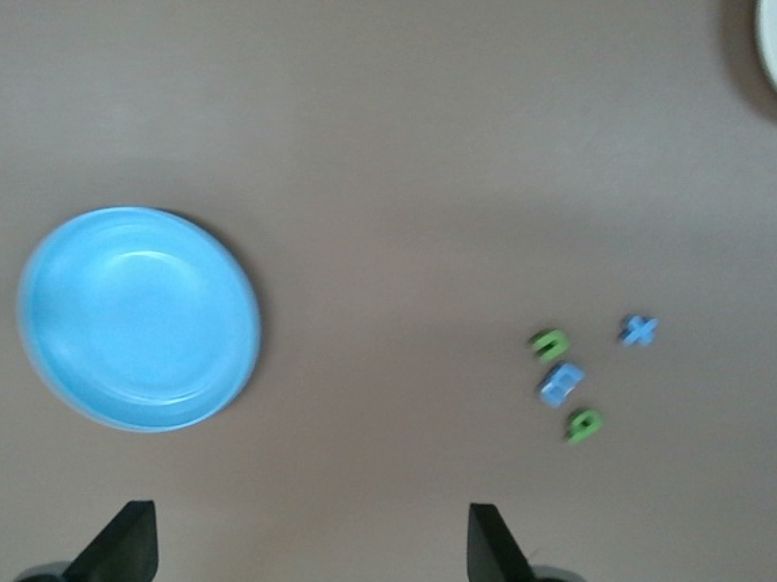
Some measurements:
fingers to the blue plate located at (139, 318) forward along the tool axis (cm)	31
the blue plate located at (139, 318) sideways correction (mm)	172 to the left
